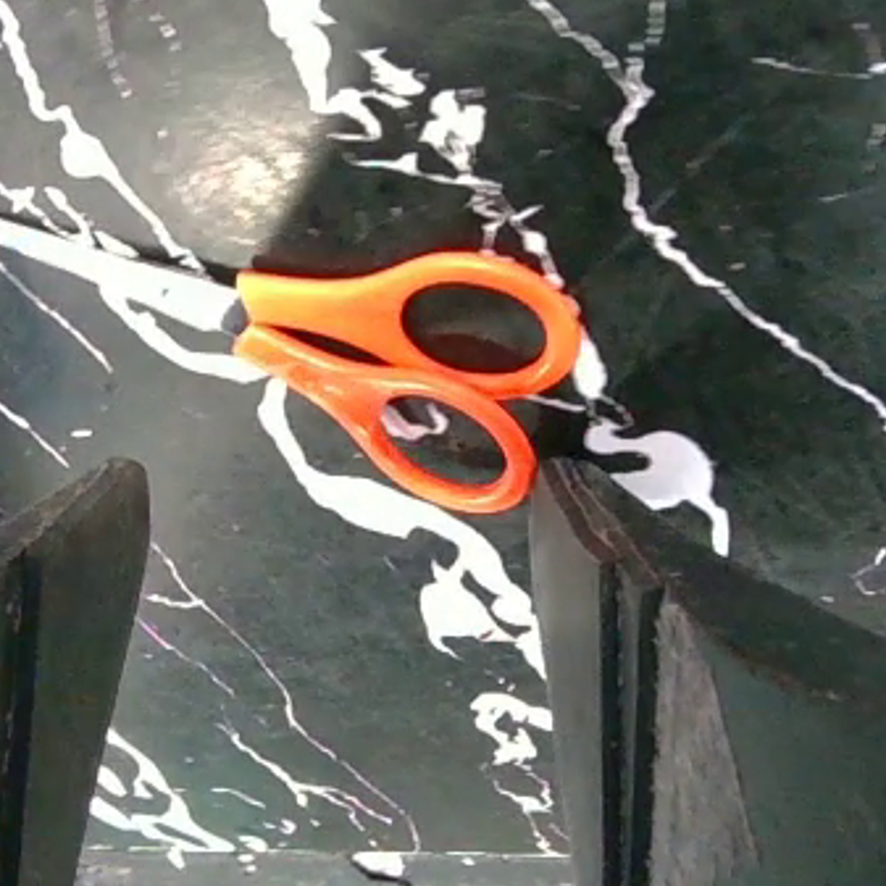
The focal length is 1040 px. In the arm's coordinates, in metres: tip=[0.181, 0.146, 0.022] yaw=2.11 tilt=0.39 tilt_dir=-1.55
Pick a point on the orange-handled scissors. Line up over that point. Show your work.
Orange-handled scissors: pixel (398, 348)
Where the gripper would land: (355, 443)
Gap right in the image: about 0.006 m
Gap up in the image: about 0.020 m
Image right, in the arm's axes = (cos(yaw), sin(yaw)) = (cos(2.11), sin(2.11)) = (-0.513, 0.858)
Image up, in the arm's axes = (-sin(yaw), cos(yaw)) = (-0.858, -0.513)
Move = gap right * image right + gap up * image up = 0.006 * (-0.513, 0.858) + 0.020 * (-0.858, -0.513) = (-0.020, -0.005) m
New position = tip + move = (0.181, 0.146) + (-0.020, -0.005) = (0.161, 0.141) m
Length of the move = sqrt((-0.020)^2 + (-0.005)^2) = 0.021 m
Lined up to begin with (within 0.02 m)? 0.021 >= 0.02, so no
